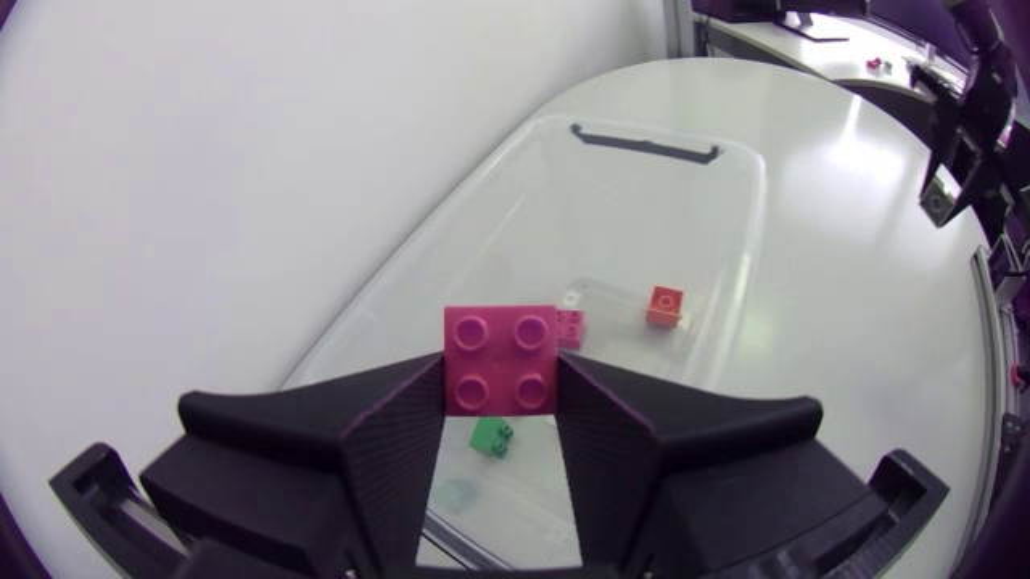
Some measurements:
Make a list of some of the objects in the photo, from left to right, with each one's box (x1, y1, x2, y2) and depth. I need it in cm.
green toy brick: [470, 417, 513, 458], 27.2 cm
red toy brick: [647, 286, 684, 328], 31.2 cm

